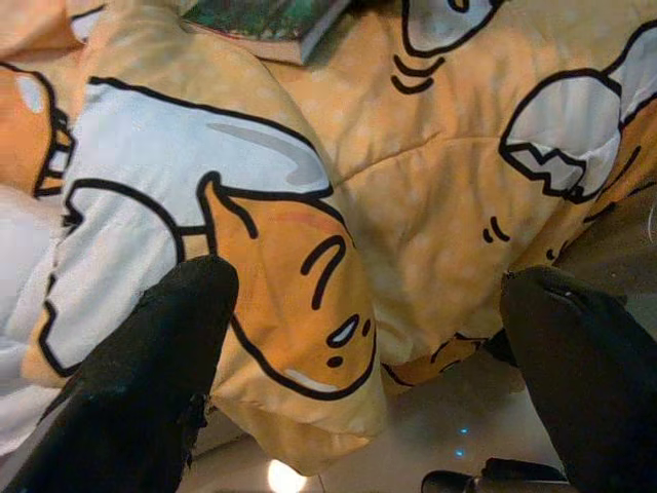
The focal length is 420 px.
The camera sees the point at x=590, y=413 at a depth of 6.9 centimeters.
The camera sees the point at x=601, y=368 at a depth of 6.8 centimeters.
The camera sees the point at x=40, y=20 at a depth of 34.1 centimeters.
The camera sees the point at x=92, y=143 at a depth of 26.4 centimeters.
